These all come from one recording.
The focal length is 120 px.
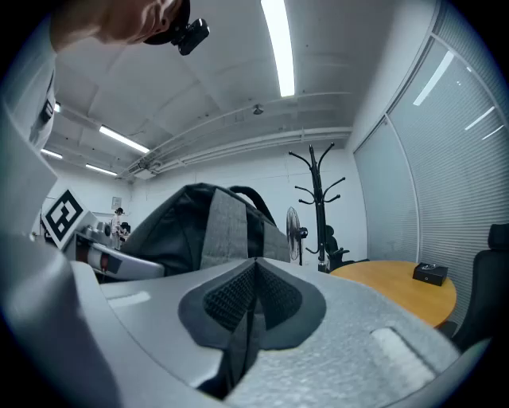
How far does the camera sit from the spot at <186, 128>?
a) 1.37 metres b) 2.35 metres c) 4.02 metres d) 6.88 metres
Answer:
b
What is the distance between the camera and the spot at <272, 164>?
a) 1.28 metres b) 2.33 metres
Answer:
b
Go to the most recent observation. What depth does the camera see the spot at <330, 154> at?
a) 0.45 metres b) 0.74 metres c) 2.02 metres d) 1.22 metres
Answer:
c
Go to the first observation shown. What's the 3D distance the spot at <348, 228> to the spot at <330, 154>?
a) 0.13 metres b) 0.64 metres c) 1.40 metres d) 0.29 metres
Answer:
c
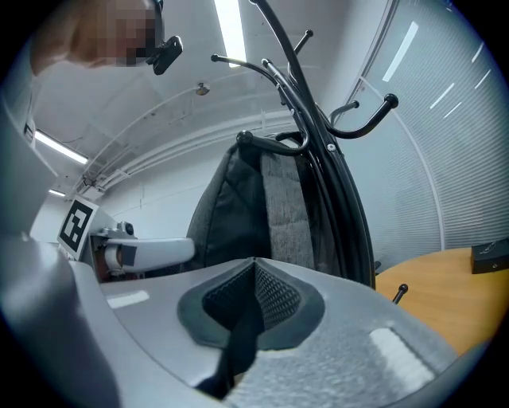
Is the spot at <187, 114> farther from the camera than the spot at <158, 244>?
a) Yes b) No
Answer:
a
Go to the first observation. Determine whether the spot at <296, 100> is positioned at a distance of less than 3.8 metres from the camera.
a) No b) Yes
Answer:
b
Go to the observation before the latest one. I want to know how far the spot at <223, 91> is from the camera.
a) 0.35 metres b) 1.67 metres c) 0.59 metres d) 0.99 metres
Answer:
b
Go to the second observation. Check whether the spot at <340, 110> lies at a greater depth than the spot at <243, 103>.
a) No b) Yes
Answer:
a
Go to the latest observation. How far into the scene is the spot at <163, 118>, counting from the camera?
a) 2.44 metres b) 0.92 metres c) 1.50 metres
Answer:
c
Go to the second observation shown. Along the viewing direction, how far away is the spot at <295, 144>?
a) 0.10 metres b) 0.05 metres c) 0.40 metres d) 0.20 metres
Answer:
d
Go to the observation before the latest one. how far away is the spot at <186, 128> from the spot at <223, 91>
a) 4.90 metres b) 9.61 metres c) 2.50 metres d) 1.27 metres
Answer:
d
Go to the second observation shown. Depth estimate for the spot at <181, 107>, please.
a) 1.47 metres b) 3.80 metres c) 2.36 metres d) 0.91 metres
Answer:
a
